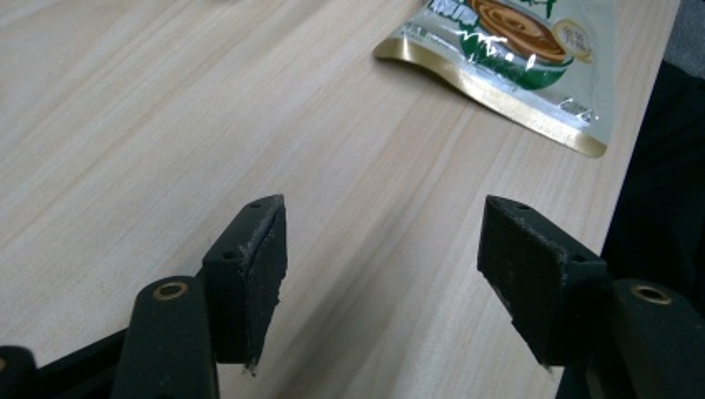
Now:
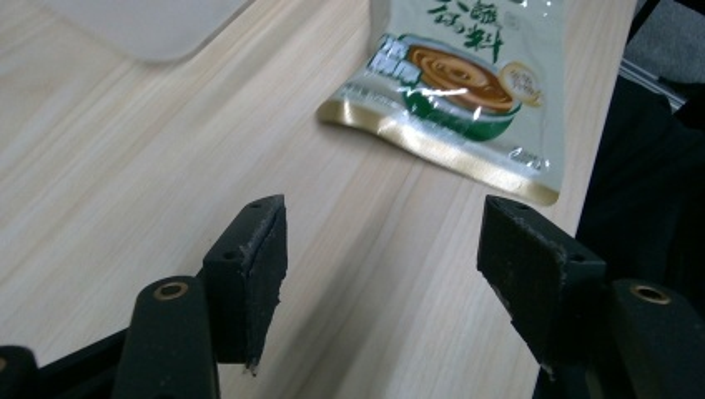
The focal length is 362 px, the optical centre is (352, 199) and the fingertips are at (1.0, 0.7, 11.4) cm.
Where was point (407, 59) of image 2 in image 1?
[466, 4]
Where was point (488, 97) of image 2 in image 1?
[542, 47]
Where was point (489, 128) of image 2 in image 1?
[542, 77]
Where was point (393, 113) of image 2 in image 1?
[450, 55]
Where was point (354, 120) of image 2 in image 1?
[412, 58]
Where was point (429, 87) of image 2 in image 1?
[486, 32]
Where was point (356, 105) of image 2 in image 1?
[415, 44]
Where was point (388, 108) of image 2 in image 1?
[445, 50]
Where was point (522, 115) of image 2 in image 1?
[574, 68]
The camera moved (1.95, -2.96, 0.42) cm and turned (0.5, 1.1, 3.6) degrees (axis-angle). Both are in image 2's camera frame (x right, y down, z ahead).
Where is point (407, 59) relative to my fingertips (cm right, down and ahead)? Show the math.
Same point in image 1: (466, 4)
Lens distortion: small
Corrected for the turn = (466, 4) rotated by (-0.5, -1.1, -3.6) degrees = (446, 3)
Shift in y = 3 - 59 = -56 px
Pixels from centre = 3 - 199 = -196 px
Depth = (focal length * move down - pixels from centre * move ahead) / shift = (362 * (-2.96) - (-196) * 0.42) / (-56) = (-1071.52 - (-82.32)) / (-56) = -989.2 / (-56) = 17.7 cm
Right of the camera = (x - centre x) * depth / focal length = (407 - 352) * 17.7 / 362 = 2.7 cm
Down from the camera = (y - centre y) * depth / focal length = (59 - 199) * 17.7 / 362 = -6.8 cm
Offset = (right, down, depth) - fingertips = (2.7, -6.8, 17.7) - (1.0, 0.7, 11.4) = (1.7, -7.5, 6.3) cm
Between the fingers? no
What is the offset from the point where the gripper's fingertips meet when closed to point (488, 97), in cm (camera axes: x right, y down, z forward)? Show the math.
Same point in image 1: (542, 47)
Lens distortion: small
Corrected for the turn = (542, 47) rotated by (-0.5, -1.1, -3.6) degrees = (523, 41)
Shift in y = 41 - 97 = -56 px
Pixels from centre = 41 - 199 = -158 px
Depth = (focal length * move down - pixels from centre * move ahead) / shift = (362 * (-2.96) - (-158) * 0.42) / (-56) = (-1071.52 - (-66.36)) / (-56) = -1005.16 / (-56) = 17.9 cm
Right of the camera = (x - centre x) * depth / focal length = (488 - 352) * 17.9 / 362 = 6.7 cm
Down from the camera = (y - centre y) * depth / focal length = (97 - 199) * 17.9 / 362 = -5.0 cm
Offset = (right, down, depth) - fingertips = (6.7, -5.0, 17.9) - (1.0, 0.7, 11.4) = (5.7, -5.7, 6.5) cm
Between the fingers? no
